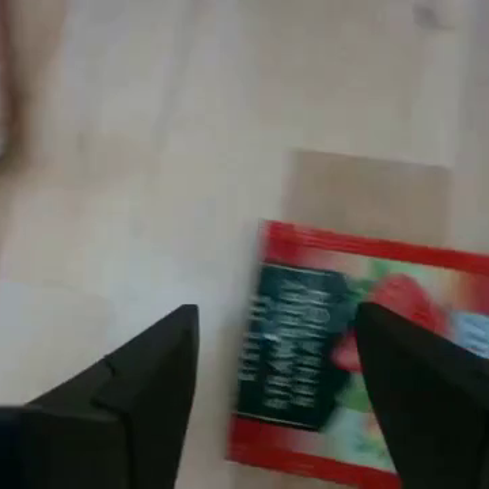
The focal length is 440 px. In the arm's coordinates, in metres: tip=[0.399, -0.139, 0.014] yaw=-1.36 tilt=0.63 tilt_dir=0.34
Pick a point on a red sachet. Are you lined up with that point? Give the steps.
Red sachet: pixel (307, 348)
Where the gripper would land if lowered straight down: (282, 330)
Offset right in the picture ≈ 0.006 m
Offset up in the picture ≈ -0.005 m
Picture right, in the arm's axes = (cos(yaw), sin(yaw)) = (cos(-1.36), sin(-1.36)) = (0.209, -0.978)
Picture up, in the arm's axes = (-sin(yaw), cos(yaw)) = (0.978, 0.209)
Move = offset right × picture right + offset up × picture up = 0.006 × (0.209, -0.978) + (-0.005) × (0.978, 0.209) = (-0.004, -0.007) m
New position = tip + move = (0.399, -0.139) + (-0.004, -0.007) = (0.395, -0.146) m
Length of the move = √((-0.004)² + (-0.007)²) = 0.008 m
Lined up (within 0.02 m)? 0.008 < 0.02, so yes
